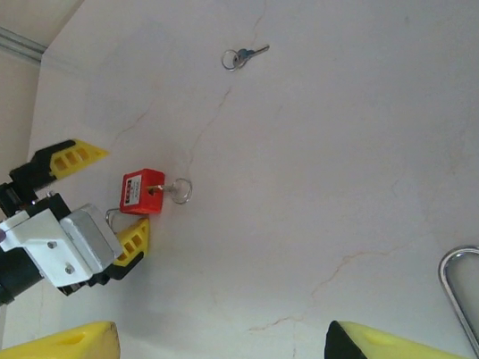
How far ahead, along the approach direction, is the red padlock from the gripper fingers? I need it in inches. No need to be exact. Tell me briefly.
Around 9 inches forward.
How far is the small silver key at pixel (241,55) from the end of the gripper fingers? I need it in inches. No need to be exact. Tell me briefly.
My estimate: 9 inches.
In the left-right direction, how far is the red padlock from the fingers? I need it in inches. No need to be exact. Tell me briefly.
Should be 3 inches to the left.
